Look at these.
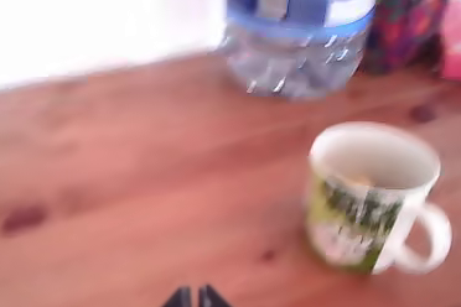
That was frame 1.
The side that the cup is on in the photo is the right.
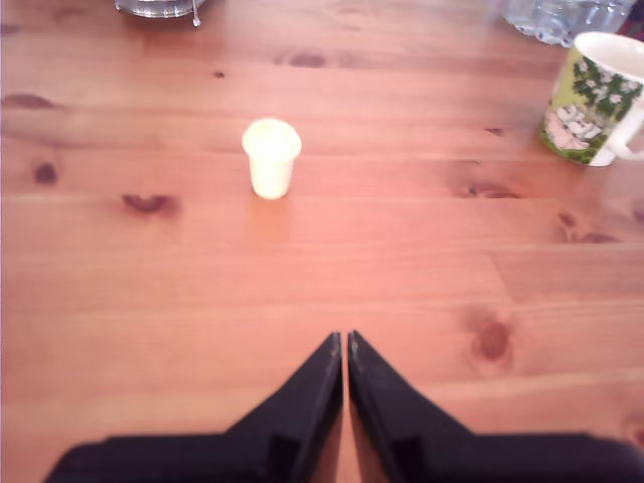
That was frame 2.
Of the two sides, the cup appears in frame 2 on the right.
